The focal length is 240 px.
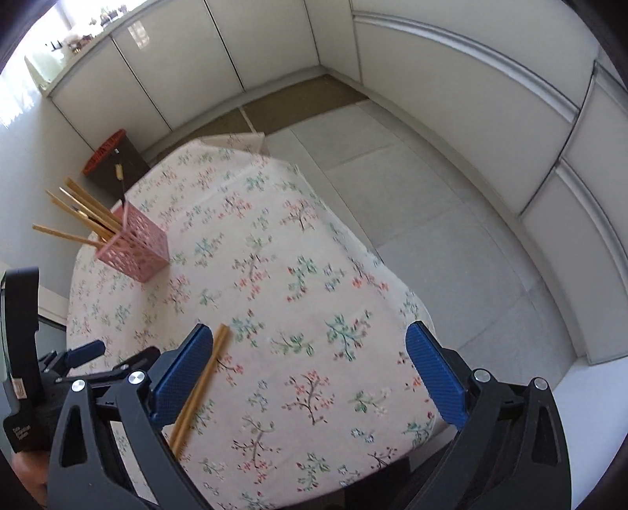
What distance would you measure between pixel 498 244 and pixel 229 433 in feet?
2.224

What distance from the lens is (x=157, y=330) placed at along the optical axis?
28.1 cm

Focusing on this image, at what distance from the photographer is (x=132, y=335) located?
0.287 metres

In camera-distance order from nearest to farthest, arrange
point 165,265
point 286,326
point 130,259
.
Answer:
point 286,326 < point 130,259 < point 165,265

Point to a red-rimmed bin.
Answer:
(112, 157)

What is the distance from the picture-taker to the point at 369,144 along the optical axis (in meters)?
0.711

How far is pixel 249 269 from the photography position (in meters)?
0.290

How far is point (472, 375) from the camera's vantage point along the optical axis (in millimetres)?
63

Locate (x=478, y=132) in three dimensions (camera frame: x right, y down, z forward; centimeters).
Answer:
(39.3, -29.8, 40.6)

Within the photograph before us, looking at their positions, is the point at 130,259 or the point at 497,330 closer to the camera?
the point at 130,259

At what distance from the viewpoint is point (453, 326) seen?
1.462ft

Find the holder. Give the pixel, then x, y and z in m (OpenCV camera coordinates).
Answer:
(136, 247), at (-0.237, -0.016, 0.269)

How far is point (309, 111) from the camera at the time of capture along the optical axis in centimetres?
86.2

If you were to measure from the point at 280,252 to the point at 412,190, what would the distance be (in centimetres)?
48.0

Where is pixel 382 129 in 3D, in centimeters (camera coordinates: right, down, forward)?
(25.5, -45.4, 73.6)

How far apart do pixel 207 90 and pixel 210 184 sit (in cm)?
85.2

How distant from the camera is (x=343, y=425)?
19.4cm

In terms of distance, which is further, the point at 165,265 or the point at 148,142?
the point at 148,142

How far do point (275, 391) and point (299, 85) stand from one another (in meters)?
1.281
